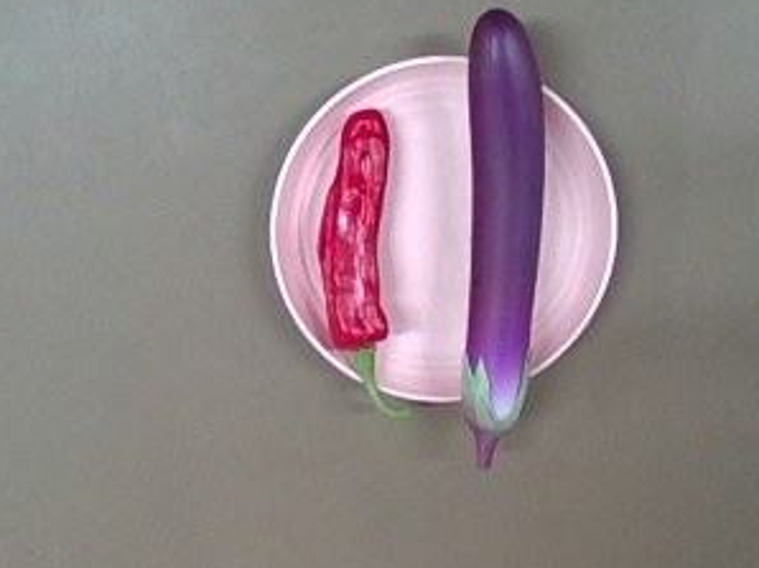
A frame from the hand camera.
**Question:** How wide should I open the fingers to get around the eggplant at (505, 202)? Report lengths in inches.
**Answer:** Approx. 1.5 inches.

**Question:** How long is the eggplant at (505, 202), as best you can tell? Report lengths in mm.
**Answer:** Approx. 226 millimetres.

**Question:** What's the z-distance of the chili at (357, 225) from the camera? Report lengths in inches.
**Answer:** Approx. 21.8 inches.

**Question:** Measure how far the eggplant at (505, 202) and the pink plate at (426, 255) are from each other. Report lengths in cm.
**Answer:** Approx. 8.0 centimetres.

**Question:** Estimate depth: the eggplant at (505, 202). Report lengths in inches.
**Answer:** Approx. 20.6 inches.

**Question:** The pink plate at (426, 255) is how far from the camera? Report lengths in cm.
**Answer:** Approx. 59.1 centimetres.

